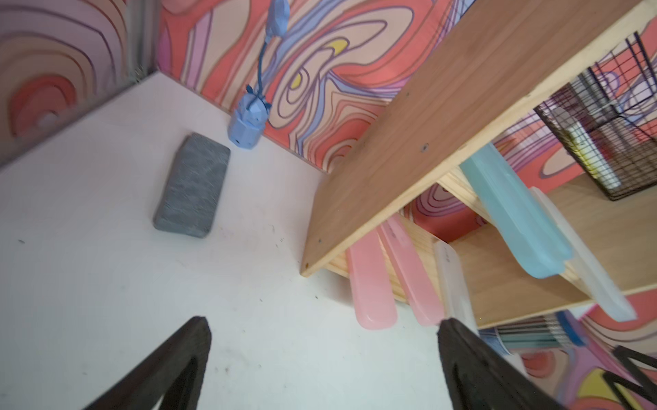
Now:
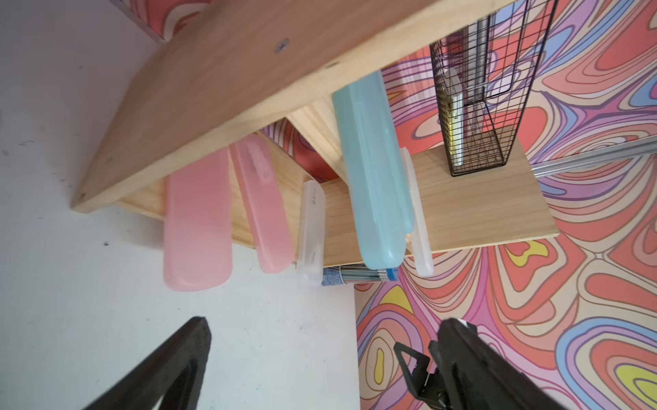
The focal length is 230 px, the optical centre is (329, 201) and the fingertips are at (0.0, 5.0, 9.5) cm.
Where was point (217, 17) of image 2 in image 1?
[368, 146]
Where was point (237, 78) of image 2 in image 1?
[399, 172]
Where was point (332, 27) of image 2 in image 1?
[456, 129]
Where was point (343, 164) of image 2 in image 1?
[480, 203]
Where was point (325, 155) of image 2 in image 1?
[465, 200]
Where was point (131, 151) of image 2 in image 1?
[335, 230]
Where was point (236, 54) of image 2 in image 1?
[393, 160]
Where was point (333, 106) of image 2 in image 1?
[461, 169]
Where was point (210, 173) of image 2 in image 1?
[370, 241]
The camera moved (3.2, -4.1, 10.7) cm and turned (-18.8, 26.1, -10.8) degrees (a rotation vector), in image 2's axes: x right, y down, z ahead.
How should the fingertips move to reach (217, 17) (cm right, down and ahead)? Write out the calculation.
Same point in image 1: (368, 146)
Lens distortion: small
Without the rotation = (368, 146) rotated by (18.8, -26.1, 10.8) degrees = (278, 53)
Shift in x = 278 - 217 = 61 px
Pixels from centre = 278 - 329 = -51 px
Depth = (focal length * move right - pixels from centre * move ahead) / shift = (230 * 3.2 - (-51) * 10.7) / 61 = (736 - (-545.7)) / 61 = 1281.7 / 61 = 21.0 cm
Right of the camera ≈ -10.4 cm
Down from the camera ≈ -15.8 cm
Offset = (right, down, depth) - fingertips = (-10.4, -15.8, 21.0) - (0.0, 5.0, 9.5) = (-10.4, -20.8, 11.5) cm
Between the fingers? no
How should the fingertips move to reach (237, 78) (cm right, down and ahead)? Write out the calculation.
Same point in image 1: (399, 172)
Lens distortion: small
Without the rotation = (399, 172) rotated by (18.8, -26.1, 10.8) degrees = (305, 96)
Shift in x = 305 - 237 = 68 px
Pixels from centre = 305 - 329 = -24 px
Depth = (focal length * move right - pixels from centre * move ahead) / shift = (230 * 3.2 - (-24) * 10.7) / 68 = (736 - (-256.8)) / 68 = 992.8 / 68 = 14.6 cm
Right of the camera ≈ -5.9 cm
Down from the camera ≈ -7.3 cm
Offset = (right, down, depth) - fingertips = (-5.9, -7.3, 14.6) - (0.0, 5.0, 9.5) = (-5.9, -12.3, 5.1) cm
Between the fingers? no
